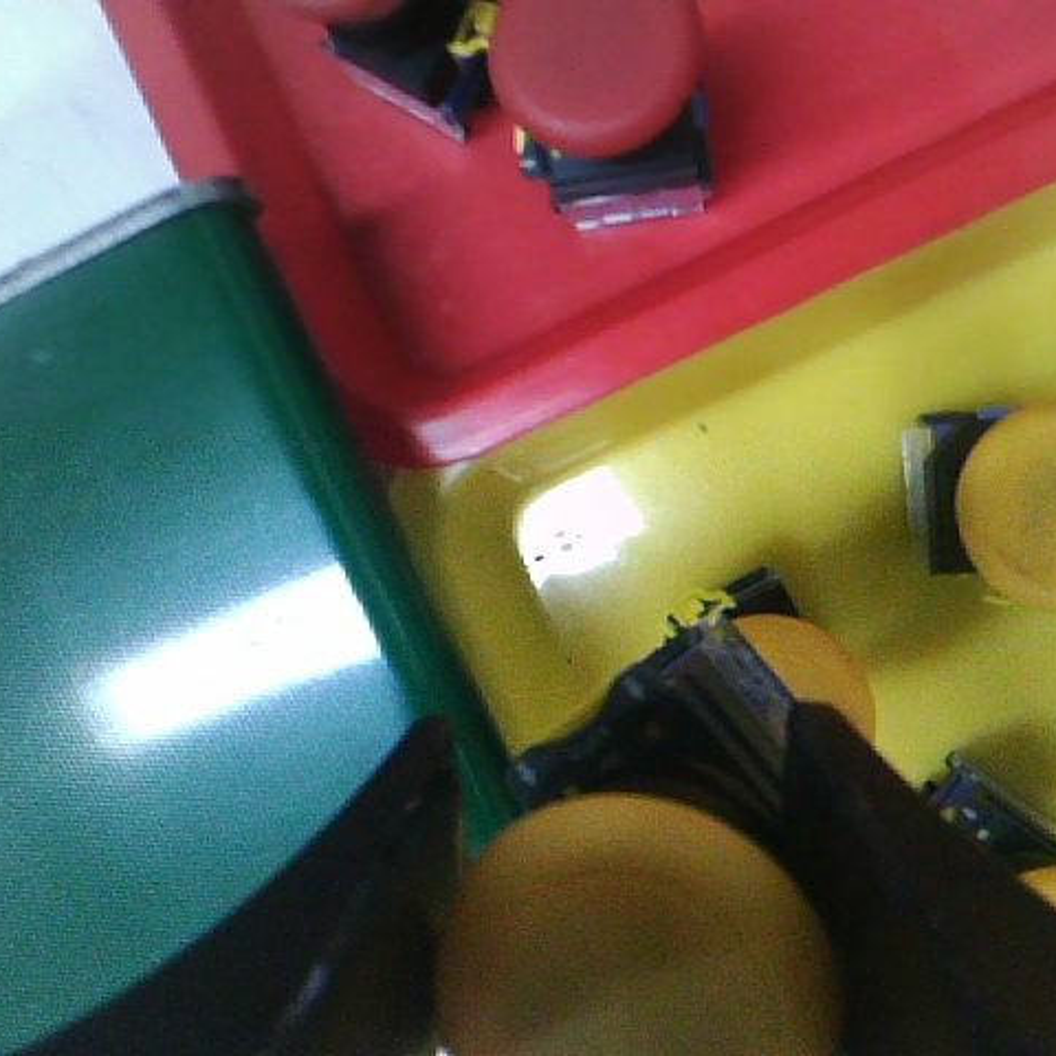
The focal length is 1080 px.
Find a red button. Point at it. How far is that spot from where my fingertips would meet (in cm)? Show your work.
Where the fingertips would meet: pixel (641, 799), depth ≈ 11.7 cm
Red button: pixel (592, 75), depth ≈ 19.5 cm
Forward = object depth − fingertip depth = 19.5 − 11.7 = 7.8 cm
Right of the fingertips ≈ -0.7 cm
Down from the fingertips ≈ -10.8 cm
Distance = √(forward² + right² + down²) = √(7.8² + (-0.7)² + (-10.8)²) = 13.3 cm
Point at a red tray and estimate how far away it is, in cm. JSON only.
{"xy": [876, 122], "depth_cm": 25.7}
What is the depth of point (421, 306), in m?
0.266
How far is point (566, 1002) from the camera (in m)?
0.086
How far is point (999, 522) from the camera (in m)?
0.188
